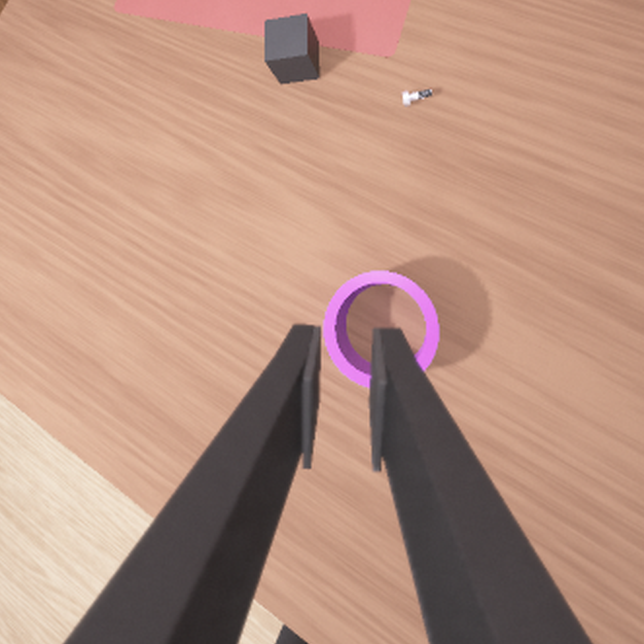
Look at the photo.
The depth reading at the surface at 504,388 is 36 centimeters.
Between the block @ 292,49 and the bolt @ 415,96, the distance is 13 centimeters.
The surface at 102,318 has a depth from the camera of 46 centimeters.
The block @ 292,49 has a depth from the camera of 34 centimeters.
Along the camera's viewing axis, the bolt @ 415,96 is 34 centimeters out.
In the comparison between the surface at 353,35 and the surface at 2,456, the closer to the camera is the surface at 353,35.
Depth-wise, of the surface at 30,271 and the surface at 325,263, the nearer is the surface at 325,263.
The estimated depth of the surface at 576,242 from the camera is 33 centimeters.
